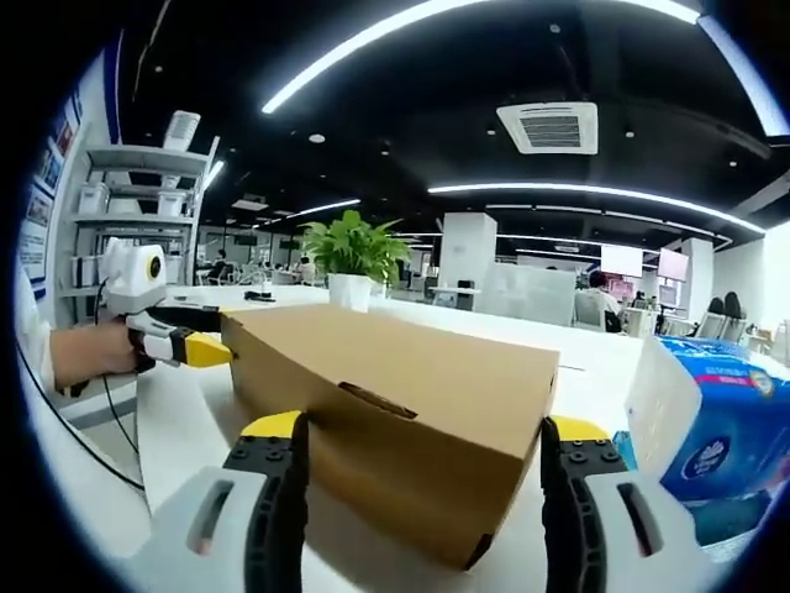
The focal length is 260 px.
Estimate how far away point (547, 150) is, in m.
2.28
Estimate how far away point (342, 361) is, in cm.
13.1
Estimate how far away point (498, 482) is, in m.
0.07
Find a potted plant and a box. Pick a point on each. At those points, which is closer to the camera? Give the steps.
Potted plant: pixel (354, 252), depth ~ 77.0 cm
Box: pixel (426, 414), depth ~ 8.6 cm
Comparison: 8.6 < 77.0
Closer: box
